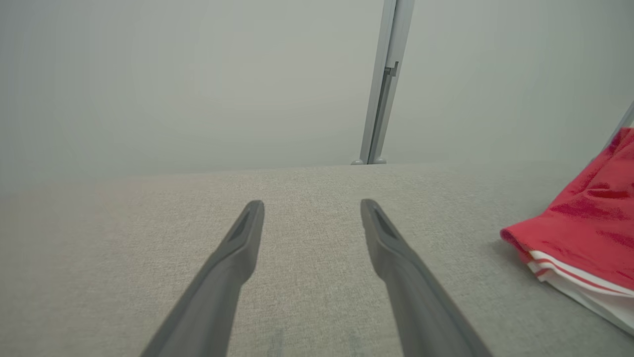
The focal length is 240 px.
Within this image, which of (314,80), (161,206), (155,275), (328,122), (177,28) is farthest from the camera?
(328,122)

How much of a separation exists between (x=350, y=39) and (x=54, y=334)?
0.627 metres

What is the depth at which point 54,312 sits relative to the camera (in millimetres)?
153

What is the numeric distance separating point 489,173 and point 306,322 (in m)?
0.378

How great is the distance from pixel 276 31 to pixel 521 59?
65.7 centimetres

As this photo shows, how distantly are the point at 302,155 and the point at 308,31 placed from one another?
0.936ft

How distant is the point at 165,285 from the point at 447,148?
799 mm

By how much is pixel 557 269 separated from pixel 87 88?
76.3 cm

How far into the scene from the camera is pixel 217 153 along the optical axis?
59.7cm

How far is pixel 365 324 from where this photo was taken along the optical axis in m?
0.157

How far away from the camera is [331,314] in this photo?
16.1cm

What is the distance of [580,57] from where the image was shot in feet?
2.147

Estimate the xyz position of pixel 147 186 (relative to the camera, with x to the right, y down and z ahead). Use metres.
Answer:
(-0.213, -0.001, 0.302)

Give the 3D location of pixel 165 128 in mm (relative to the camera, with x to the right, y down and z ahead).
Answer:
(-341, -135, 541)

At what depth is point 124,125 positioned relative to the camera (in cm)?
52.0

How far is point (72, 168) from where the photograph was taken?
540 mm

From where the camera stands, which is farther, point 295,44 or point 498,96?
point 498,96

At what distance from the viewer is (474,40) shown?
590 millimetres

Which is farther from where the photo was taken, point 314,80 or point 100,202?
point 314,80

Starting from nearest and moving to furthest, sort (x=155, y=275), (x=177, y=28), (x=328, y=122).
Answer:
(x=155, y=275), (x=177, y=28), (x=328, y=122)

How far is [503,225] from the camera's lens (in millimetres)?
251

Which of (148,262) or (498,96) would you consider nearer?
(148,262)

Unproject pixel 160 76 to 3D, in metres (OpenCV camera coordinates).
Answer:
(-0.322, -0.229, 0.491)
